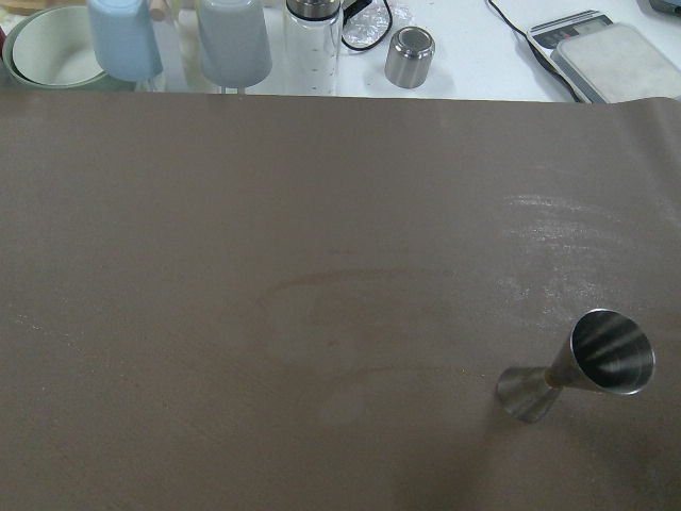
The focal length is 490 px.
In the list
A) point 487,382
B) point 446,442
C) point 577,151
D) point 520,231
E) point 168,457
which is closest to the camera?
point 168,457

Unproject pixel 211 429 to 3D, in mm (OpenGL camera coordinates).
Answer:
(-89, -118, -340)

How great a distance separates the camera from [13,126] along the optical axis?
0.44 metres

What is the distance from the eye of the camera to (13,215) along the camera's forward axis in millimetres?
400

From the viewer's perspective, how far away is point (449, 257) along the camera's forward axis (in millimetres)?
420

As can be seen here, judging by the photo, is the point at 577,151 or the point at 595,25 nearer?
the point at 577,151

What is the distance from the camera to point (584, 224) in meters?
0.45

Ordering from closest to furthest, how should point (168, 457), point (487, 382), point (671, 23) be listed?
point (168, 457) → point (487, 382) → point (671, 23)

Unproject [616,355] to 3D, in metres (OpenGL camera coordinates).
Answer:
(0.160, -0.056, -0.286)

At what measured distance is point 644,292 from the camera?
1.385ft

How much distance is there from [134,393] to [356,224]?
0.709ft

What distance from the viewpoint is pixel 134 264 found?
1.280 feet

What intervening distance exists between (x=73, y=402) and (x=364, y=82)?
0.50 metres

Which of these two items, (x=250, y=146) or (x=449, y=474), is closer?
(x=449, y=474)

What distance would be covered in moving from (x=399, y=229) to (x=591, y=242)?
17.3cm

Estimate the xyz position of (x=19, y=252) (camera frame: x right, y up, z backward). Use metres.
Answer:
(-0.251, 0.004, -0.386)

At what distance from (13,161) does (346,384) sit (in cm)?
34.0

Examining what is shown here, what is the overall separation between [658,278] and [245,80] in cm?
43.3

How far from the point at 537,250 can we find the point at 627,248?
0.09m

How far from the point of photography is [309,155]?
0.45 m

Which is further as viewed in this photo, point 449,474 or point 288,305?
point 288,305

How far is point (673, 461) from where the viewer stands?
0.36m

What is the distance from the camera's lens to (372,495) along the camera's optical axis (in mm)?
331
